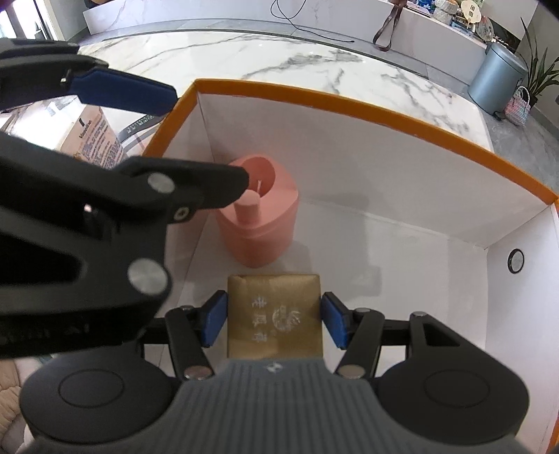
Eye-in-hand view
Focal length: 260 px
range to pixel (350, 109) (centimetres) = 13.4
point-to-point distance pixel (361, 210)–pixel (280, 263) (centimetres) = 8.5
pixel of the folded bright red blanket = not in view
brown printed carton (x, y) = (94, 140)
